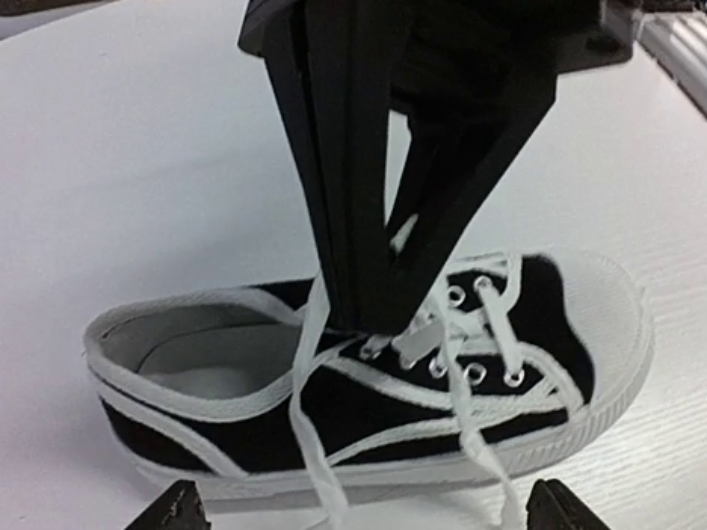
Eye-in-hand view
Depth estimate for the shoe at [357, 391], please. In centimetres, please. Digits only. 17.5
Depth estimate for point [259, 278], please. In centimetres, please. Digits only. 28.1
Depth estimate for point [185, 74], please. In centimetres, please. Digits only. 40.9
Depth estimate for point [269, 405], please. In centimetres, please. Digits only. 16.6
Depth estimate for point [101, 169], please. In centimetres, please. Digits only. 34.7
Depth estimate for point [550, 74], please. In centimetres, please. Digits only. 11.9
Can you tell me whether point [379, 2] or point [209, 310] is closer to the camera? point [379, 2]
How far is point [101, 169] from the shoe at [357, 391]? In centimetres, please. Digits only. 27.8
